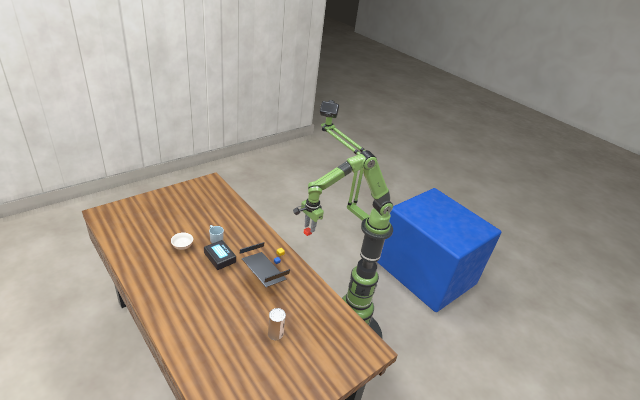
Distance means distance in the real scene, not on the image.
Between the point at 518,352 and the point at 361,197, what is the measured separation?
185.8 cm

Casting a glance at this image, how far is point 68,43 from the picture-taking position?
298.2 cm

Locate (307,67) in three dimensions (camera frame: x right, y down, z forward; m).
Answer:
(-0.130, -1.377, 4.448)

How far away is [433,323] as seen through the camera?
2960 millimetres

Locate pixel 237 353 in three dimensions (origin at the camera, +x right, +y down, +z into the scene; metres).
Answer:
(-0.342, 0.637, 1.776)

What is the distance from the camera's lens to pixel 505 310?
10.284ft

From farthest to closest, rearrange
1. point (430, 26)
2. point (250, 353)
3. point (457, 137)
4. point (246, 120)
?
1. point (430, 26)
2. point (457, 137)
3. point (246, 120)
4. point (250, 353)

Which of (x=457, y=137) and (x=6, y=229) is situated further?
(x=457, y=137)

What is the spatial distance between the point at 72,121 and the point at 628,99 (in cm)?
630.2

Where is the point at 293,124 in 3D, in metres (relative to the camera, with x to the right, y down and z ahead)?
(-0.294, -0.838, 4.752)

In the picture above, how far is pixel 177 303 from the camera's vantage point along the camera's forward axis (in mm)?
1943

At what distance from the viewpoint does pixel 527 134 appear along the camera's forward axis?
5704 millimetres

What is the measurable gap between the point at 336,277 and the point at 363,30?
22.302 feet

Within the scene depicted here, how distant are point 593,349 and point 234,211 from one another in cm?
260.3

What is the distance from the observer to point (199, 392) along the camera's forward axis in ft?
5.331

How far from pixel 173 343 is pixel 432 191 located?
221.5 cm

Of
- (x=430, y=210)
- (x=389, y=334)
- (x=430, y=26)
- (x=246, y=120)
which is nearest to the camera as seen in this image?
(x=389, y=334)

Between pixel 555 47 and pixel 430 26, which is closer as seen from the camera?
pixel 555 47

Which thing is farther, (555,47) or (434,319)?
(555,47)

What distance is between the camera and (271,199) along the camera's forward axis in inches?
153.11

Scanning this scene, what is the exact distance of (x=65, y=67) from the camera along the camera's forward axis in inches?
120.01

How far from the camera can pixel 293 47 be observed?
4203 mm

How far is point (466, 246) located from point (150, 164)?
9.175ft
